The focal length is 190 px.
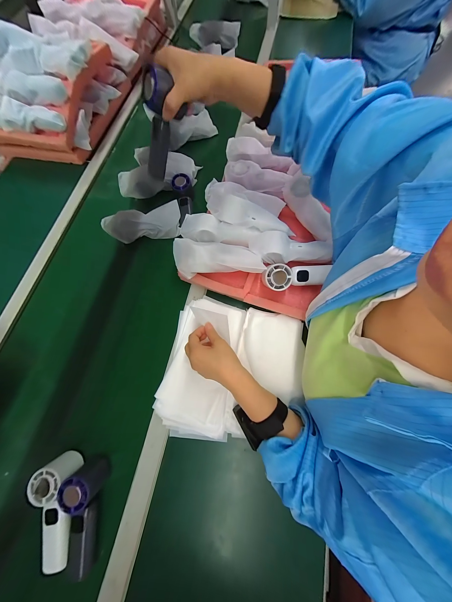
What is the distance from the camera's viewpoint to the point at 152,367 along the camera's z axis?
59.4cm

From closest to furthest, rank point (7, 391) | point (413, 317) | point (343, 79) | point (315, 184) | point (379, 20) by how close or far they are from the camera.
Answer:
point (413, 317)
point (343, 79)
point (315, 184)
point (7, 391)
point (379, 20)

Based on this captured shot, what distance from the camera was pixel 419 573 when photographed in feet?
0.402

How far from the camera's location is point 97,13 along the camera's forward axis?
2.078 ft

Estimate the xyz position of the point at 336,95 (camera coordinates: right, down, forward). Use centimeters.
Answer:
(16.1, -30.0, 28.2)

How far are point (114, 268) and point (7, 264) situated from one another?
39.5cm

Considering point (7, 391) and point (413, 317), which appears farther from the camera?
point (7, 391)

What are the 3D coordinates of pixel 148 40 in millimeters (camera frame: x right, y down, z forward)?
(-302, -1014, 752)

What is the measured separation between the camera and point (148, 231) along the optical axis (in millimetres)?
493

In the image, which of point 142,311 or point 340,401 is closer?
point 340,401

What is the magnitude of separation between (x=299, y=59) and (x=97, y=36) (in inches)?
33.12

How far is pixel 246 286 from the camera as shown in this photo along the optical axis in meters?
0.429

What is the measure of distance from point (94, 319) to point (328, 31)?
4.866ft

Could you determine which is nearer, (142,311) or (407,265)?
(407,265)

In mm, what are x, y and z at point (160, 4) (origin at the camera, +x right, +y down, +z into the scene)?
(-266, -1203, 785)

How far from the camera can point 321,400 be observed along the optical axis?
248 millimetres

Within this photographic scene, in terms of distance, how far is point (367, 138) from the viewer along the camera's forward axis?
0.255 m

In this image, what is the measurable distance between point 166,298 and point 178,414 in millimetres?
380

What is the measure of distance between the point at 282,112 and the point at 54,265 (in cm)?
62.3

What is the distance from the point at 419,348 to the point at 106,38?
118.1cm

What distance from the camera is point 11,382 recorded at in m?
0.459

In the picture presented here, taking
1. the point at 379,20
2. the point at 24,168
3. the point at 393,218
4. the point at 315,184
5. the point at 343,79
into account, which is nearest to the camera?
the point at 393,218

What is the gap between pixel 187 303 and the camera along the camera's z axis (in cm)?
45.2
